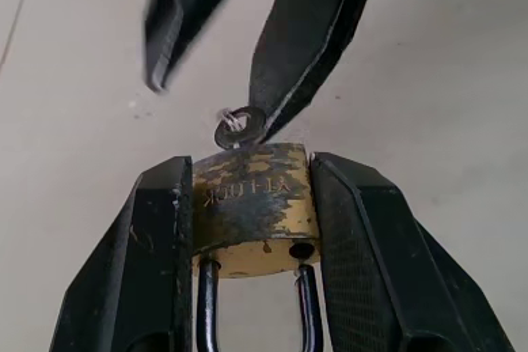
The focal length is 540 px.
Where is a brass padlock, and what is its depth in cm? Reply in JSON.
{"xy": [257, 224], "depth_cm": 8.7}
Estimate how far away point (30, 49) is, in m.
0.373
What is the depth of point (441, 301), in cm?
6.1
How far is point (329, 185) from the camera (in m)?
0.088
